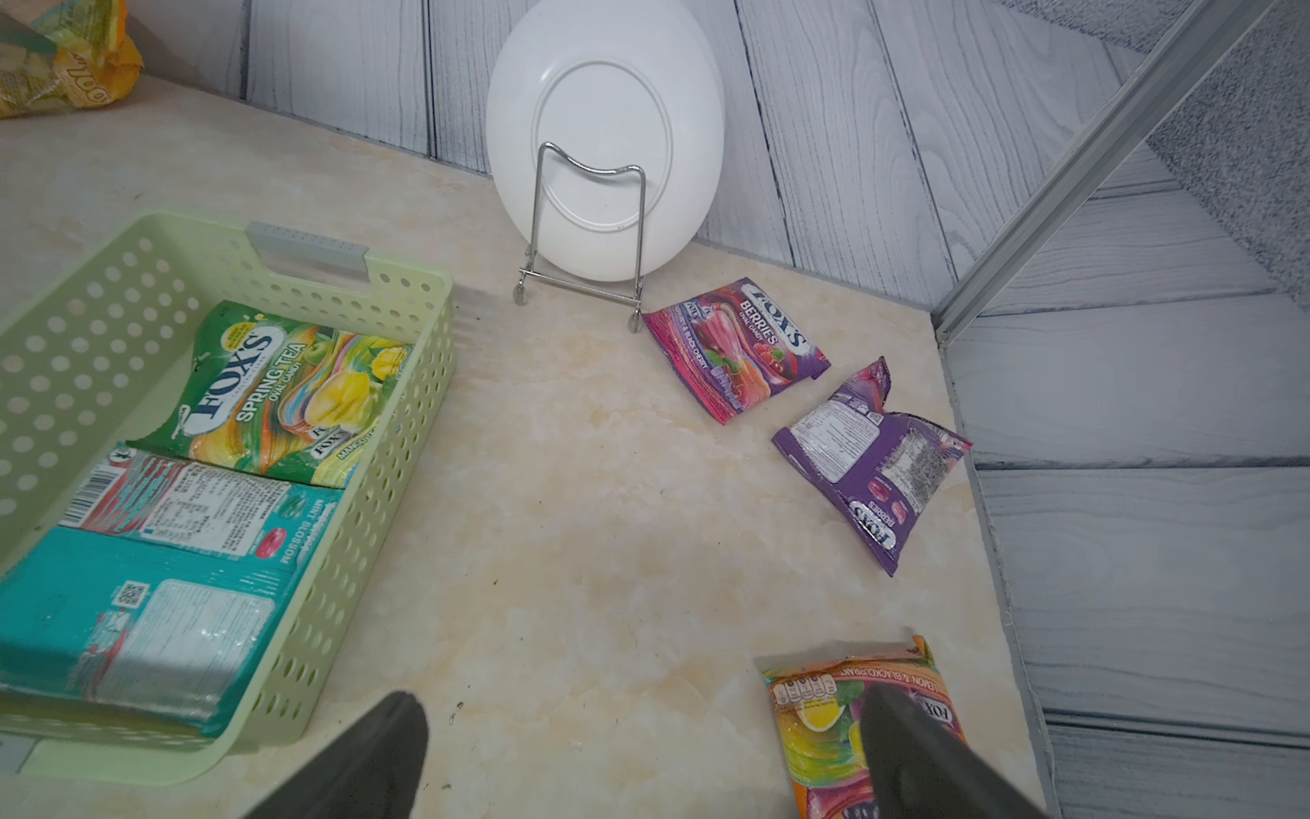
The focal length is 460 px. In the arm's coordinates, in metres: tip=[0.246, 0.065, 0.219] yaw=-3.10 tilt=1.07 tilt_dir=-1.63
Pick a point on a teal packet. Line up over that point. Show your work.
Teal packet: at (143, 604)
Spot straight below the gripper: (583, 744)
Gap right in the picture ≈ -0.238 m
Gap up in the picture ≈ 0.054 m
Picture right, in the arm's axes = (cos(yaw), sin(yaw)) = (cos(-3.10), sin(-3.10)) = (-0.999, -0.042)
Picture up, in the arm's axes = (-sin(yaw), cos(yaw)) = (0.042, -0.999)
Move = gap right · picture right + gap up · picture up = -0.238 · (-0.999, -0.042) + 0.054 · (0.042, -0.999) = (0.240, -0.044) m
Target = tip + move = (0.246, 0.065) + (0.240, -0.044) = (0.486, 0.021) m
Length of the move = √(0.240² + (-0.044)²) = 0.244 m
Lined up before moving (within 0.02 m)? 0.244 ≥ 0.02, so no
